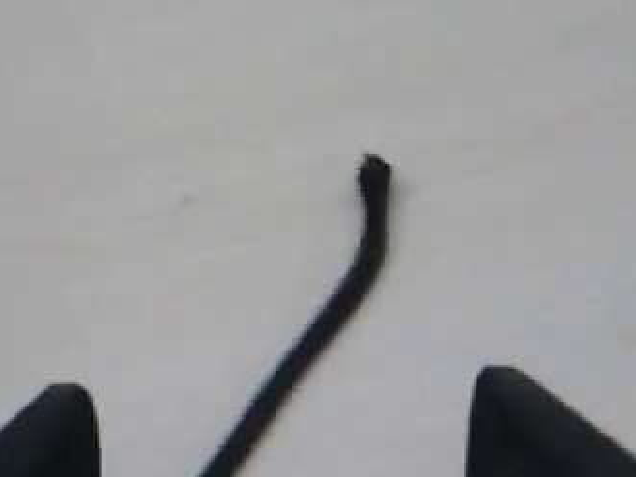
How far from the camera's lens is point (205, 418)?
0.249 meters

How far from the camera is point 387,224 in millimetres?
268

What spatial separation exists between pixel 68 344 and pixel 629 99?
0.172 m

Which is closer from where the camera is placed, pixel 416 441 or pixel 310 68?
pixel 416 441

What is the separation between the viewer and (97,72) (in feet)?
1.025

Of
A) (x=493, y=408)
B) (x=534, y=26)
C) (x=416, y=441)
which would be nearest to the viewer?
(x=493, y=408)

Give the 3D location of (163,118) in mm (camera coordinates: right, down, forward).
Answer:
(-49, -38, 299)

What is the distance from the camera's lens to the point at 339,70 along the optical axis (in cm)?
29.7

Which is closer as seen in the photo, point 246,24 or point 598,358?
point 598,358

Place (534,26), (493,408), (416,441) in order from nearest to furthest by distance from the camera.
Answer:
(493,408)
(416,441)
(534,26)

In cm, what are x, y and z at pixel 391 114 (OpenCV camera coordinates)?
(2.2, -3.7, 28.6)

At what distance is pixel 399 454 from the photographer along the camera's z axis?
23.8 cm

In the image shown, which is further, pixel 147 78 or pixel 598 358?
pixel 147 78

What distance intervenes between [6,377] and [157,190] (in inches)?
2.76

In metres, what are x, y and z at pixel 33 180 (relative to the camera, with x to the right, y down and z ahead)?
(-0.090, -0.018, 0.295)

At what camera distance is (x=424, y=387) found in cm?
24.5

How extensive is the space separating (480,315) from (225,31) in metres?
0.129

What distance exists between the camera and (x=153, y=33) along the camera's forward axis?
12.47 inches

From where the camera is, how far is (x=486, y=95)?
0.284m

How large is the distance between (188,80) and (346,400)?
12.0cm

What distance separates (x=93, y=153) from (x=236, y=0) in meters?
0.072

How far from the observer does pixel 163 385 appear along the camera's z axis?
256 millimetres
